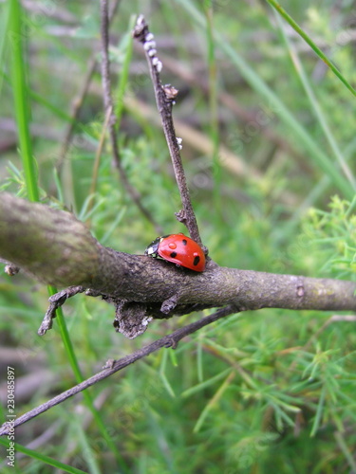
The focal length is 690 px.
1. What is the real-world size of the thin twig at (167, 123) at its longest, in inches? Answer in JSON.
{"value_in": 1.1}
